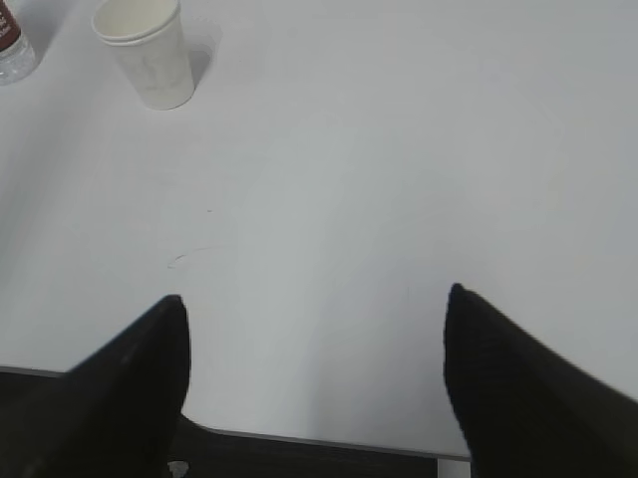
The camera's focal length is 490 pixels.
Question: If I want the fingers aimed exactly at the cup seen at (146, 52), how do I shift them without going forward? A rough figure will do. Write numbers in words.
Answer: Fourteen centimetres left; three centimetres up

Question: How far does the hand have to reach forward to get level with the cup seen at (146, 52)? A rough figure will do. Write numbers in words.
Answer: Thirty-four centimetres

